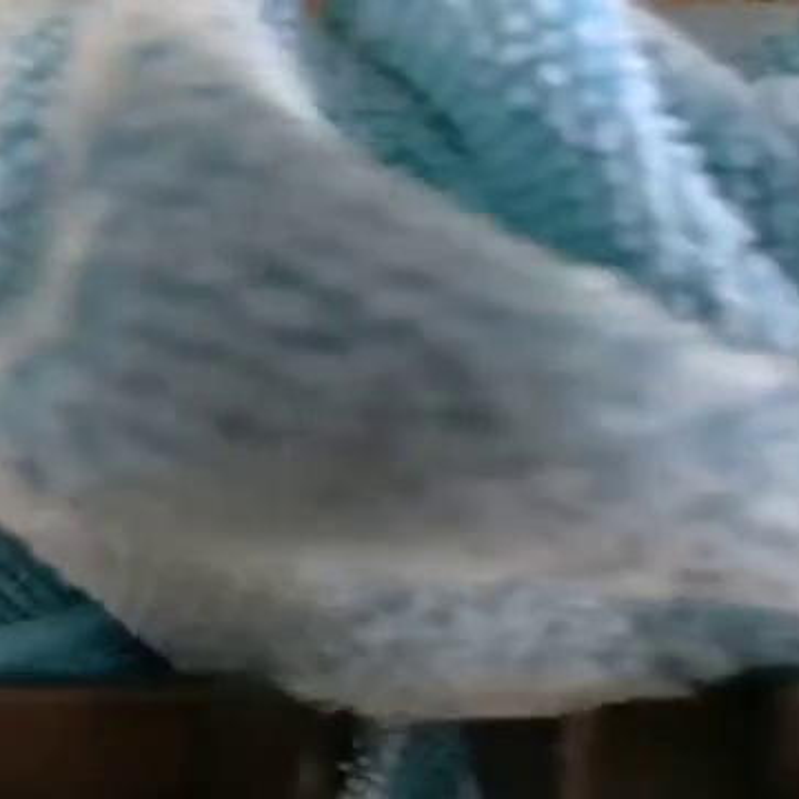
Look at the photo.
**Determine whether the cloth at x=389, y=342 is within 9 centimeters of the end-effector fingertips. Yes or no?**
Yes

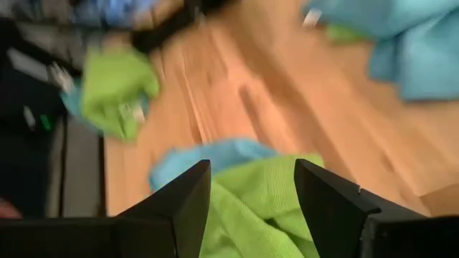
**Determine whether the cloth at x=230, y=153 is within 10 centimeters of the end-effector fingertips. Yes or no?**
No

